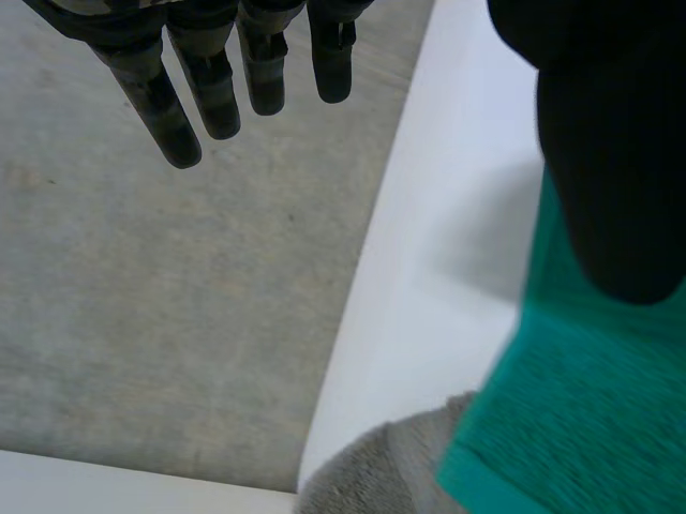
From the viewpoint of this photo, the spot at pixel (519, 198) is 228 mm away.
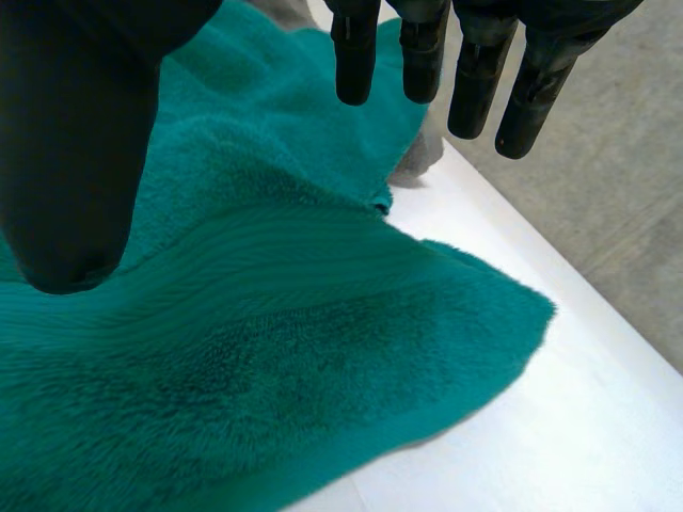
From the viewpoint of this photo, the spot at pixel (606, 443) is 280 mm away.
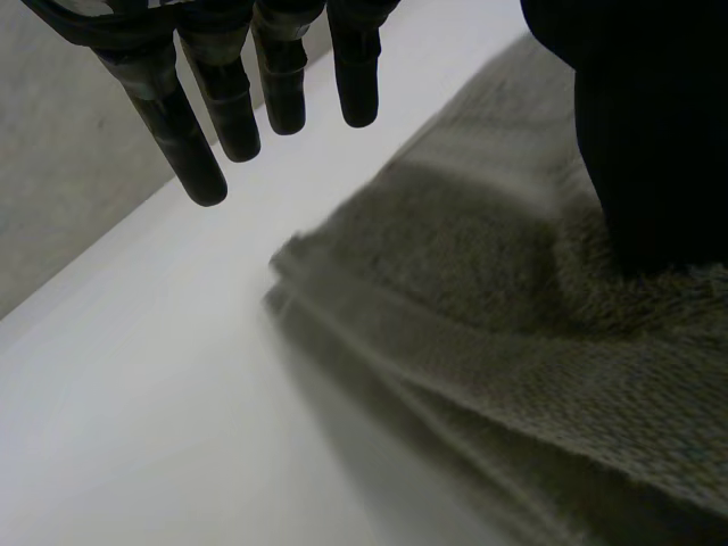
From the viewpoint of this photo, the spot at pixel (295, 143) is 443 mm away.
